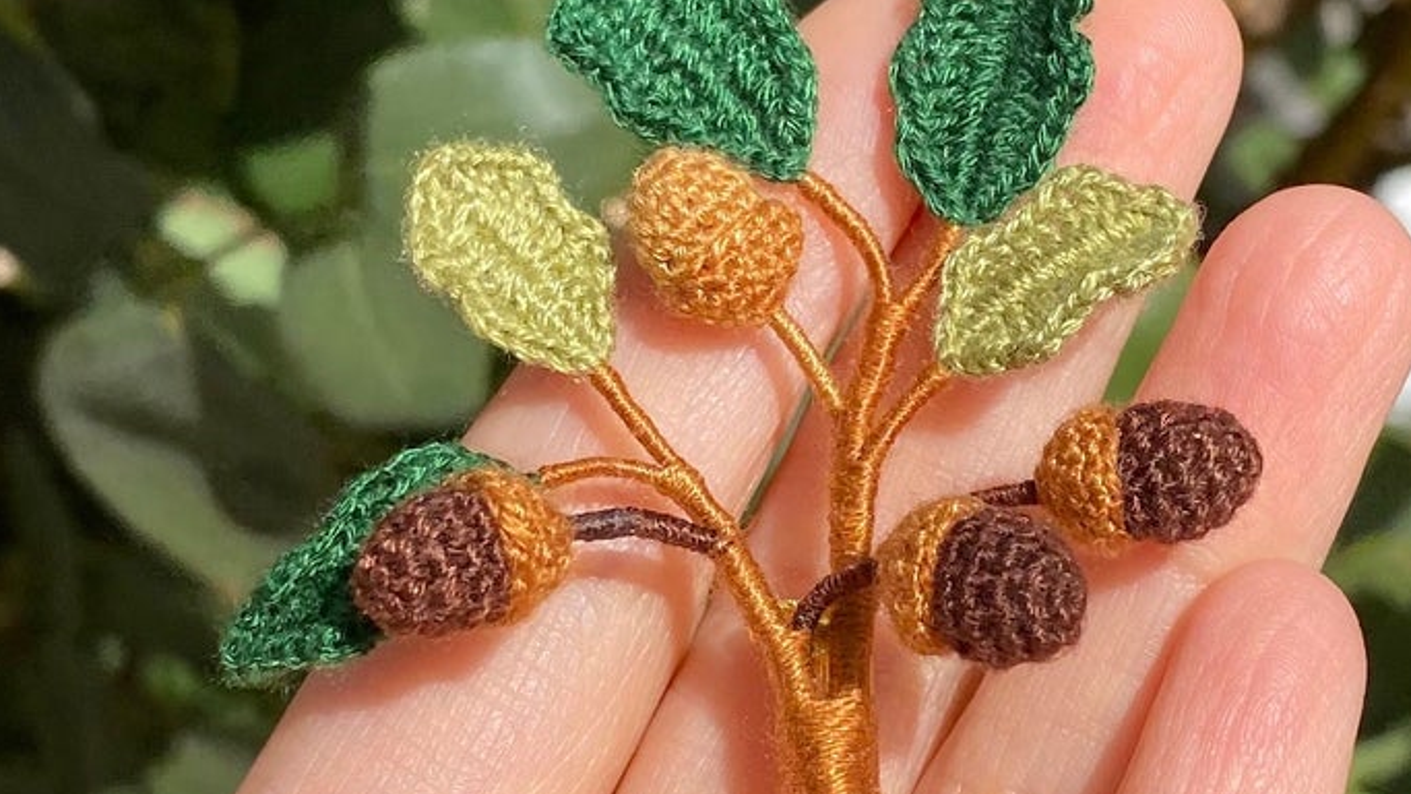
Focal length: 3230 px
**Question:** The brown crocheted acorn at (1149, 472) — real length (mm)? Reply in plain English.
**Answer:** Physically, the brown crocheted acorn at (1149, 472) is about 15 millimetres in length.

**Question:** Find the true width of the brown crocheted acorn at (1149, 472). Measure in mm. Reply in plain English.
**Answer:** Width-wise, the brown crocheted acorn at (1149, 472) comes in at 9 millimetres.

